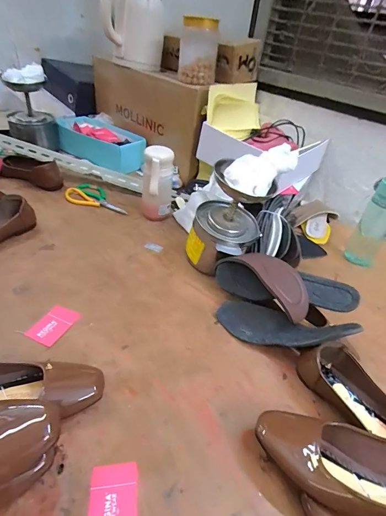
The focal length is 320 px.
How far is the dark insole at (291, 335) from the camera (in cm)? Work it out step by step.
Edges: (219, 306), (357, 333)
Actual size ≈ 23.7 cm
Size in pixels = √((357 − 219)² + (333 − 306)²) = 141 px
Depth = focal length × actual size / size in pixels = 320 × 23.7 / 141 = 53.8 cm
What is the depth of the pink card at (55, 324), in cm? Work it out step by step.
Edges: (36, 342), (71, 310)
Actual size ≈ 8.2 cm
Size in pixels = √((71 − 36)² + (342 − 310)²) = 47 px
Depth = focal length × actual size / size in pixels = 320 × 8.2 / 47 = 55.8 cm
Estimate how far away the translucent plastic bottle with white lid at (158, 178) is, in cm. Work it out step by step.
Edges: (160, 145), (154, 220)
Actual size ≈ 18.6 cm
Size in pixels = √((160 − 154)² + (220 − 145)²) = 75 px
Depth = focal length × actual size / size in pixels = 320 × 18.6 / 75 = 79.4 cm
